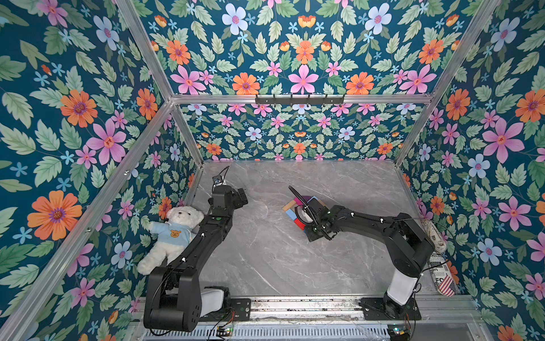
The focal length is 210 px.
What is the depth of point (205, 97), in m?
0.951
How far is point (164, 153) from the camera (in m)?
0.944
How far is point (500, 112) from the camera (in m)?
0.668
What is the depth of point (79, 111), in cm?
56.6
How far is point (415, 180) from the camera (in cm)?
111.0
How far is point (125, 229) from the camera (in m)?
0.730
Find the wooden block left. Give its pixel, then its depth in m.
(285, 209), 1.007 m
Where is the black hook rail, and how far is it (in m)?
(263, 98), 0.939 m
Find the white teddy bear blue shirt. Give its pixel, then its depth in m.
(172, 234), 0.849 m
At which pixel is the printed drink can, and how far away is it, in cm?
(443, 276), 79.6 cm
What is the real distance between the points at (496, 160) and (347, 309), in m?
0.719
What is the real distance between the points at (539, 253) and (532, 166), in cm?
24.2
